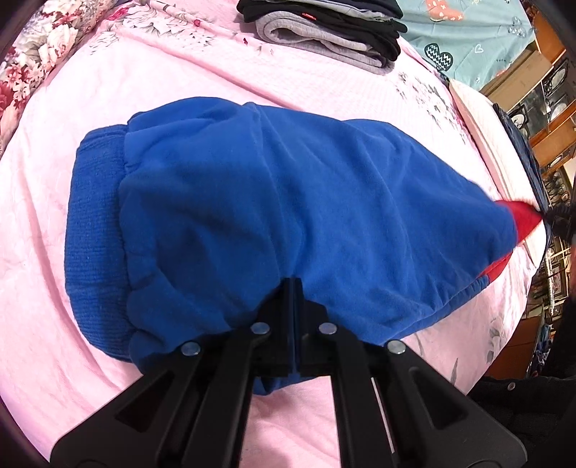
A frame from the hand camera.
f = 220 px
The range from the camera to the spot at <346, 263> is 0.13 meters.
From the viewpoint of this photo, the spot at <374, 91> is 0.28 meters away.
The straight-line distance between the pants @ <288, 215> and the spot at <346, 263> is 0.05 meters.
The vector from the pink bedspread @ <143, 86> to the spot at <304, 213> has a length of 0.20 meters.
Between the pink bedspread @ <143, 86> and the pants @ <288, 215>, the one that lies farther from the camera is the pink bedspread.
